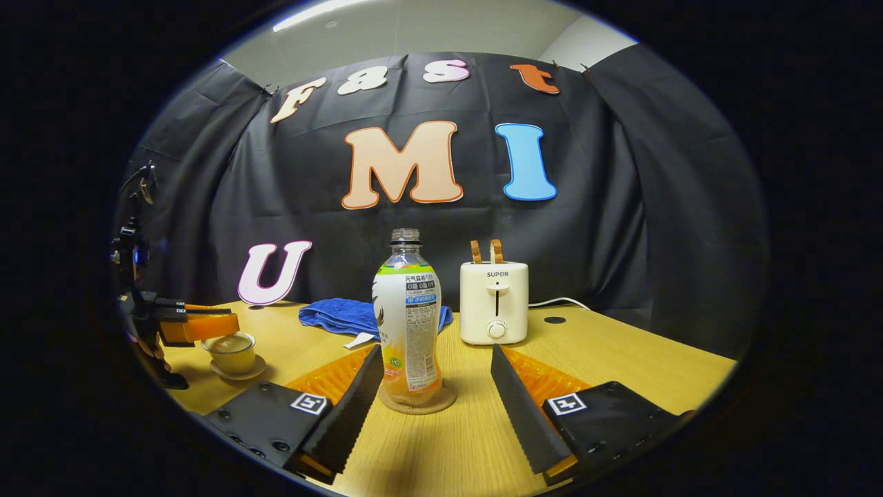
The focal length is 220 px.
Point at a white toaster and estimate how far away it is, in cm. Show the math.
Pixel: (494, 302)
Opposite edges: (460, 303), (528, 303)
Apparent span = 528 − 460 = 68 px
True span ≈ 12.3 cm
Depth = focal length × true span ÷ apparent span = 220 × 12.3 ÷ 68 = 39.8 cm
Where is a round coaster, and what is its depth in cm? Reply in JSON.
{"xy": [418, 404], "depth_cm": 19.3}
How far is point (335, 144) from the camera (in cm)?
71.9
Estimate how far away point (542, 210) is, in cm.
68.0
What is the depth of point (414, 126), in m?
0.688
